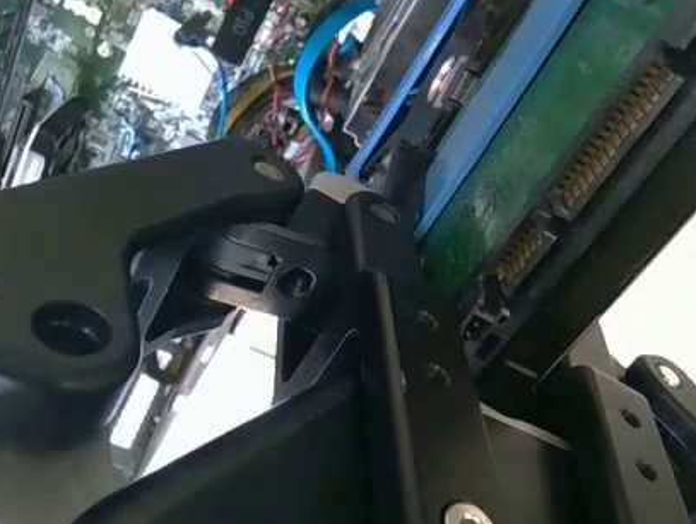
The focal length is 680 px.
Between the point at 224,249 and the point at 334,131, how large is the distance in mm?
203

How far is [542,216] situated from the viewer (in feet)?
0.334

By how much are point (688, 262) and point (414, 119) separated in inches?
13.80

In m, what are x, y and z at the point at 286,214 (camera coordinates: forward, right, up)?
(0.111, -0.010, 0.008)

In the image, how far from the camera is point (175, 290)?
0.348 ft

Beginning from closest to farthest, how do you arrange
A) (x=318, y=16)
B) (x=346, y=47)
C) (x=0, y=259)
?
(x=0, y=259)
(x=346, y=47)
(x=318, y=16)

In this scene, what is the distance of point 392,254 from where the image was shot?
0.341 ft

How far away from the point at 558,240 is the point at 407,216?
0.030 meters

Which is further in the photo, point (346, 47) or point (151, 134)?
point (151, 134)

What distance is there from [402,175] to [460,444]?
74mm

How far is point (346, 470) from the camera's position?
76 mm

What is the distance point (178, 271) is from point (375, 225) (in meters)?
0.031

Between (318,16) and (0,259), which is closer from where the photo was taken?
(0,259)

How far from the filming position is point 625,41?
0.094 metres

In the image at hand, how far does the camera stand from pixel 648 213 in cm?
9.3

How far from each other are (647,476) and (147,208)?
75mm

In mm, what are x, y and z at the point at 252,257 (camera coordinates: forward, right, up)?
(106, -14, 1)

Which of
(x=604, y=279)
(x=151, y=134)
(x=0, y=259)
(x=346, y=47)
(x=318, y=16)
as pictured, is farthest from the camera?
(x=151, y=134)

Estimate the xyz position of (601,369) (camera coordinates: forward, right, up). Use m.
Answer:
(0.112, 0.043, -0.018)

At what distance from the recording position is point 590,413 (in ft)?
0.311

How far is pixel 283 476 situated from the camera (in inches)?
2.83

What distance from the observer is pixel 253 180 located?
106 mm
